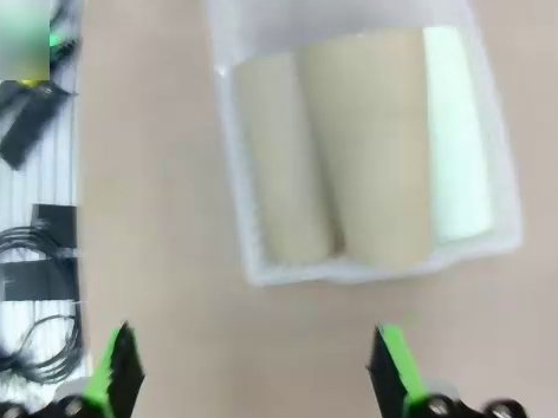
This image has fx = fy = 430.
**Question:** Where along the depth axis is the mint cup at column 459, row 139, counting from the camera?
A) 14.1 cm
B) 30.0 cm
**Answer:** B)

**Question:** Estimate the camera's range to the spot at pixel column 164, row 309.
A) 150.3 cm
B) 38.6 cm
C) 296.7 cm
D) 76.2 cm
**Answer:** B)

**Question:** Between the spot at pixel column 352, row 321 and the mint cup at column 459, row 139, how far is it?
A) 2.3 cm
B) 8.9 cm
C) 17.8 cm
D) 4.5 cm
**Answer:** C)

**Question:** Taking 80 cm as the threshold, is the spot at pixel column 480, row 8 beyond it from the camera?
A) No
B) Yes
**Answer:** A)

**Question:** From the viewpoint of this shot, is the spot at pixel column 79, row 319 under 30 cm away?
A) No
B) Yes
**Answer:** A)

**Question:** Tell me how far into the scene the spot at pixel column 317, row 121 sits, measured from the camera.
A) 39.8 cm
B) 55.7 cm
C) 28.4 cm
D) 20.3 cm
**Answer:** C)

